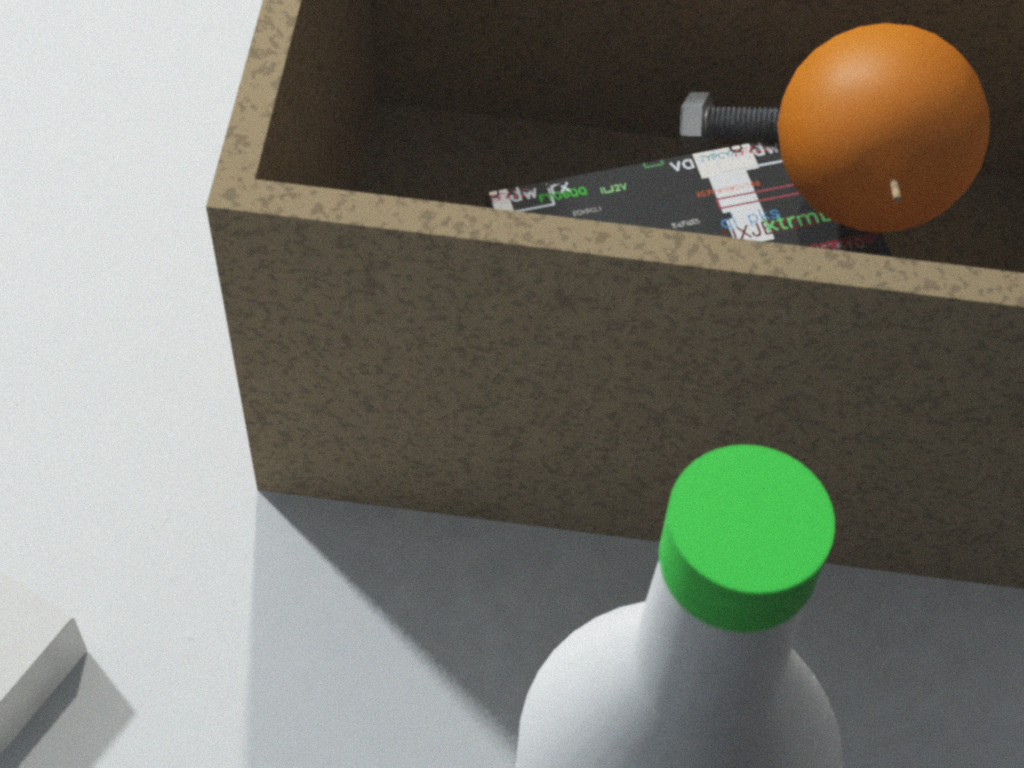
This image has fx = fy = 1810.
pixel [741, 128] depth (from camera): 65.7 cm
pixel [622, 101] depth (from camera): 74.3 cm
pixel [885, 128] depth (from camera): 57.8 cm
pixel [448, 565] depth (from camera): 65.3 cm
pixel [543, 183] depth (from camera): 64.6 cm
